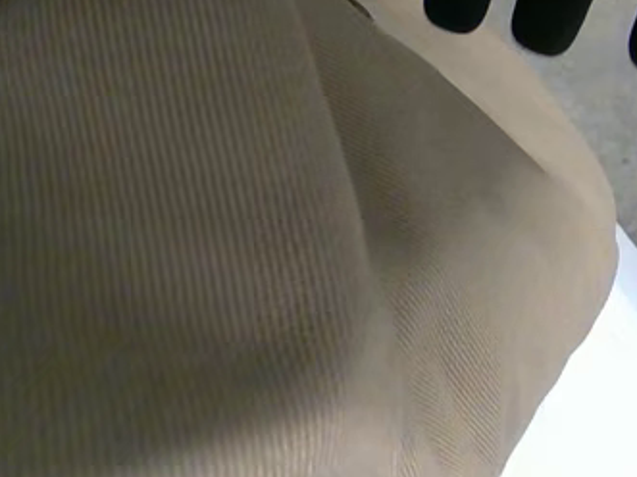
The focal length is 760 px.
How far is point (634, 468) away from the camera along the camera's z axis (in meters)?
0.276

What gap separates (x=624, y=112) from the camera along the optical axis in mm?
635

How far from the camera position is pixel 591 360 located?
322 mm

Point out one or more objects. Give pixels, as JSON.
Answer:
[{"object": "beige cloth", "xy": [243, 304]}]

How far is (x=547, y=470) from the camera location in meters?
0.229

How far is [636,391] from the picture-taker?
0.338m

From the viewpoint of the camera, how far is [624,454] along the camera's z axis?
0.277 metres

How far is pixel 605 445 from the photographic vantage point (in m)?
0.272
